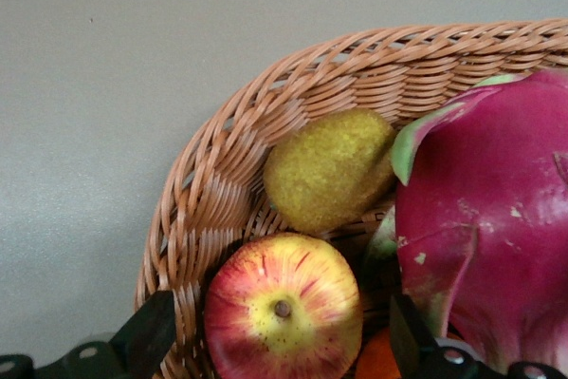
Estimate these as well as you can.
**Give a pixel on a yellow-green fruit, and its distance along the optical axis in cm. Write 'can't see it' for anything that's not in the picture.**
(327, 168), 15.8 cm

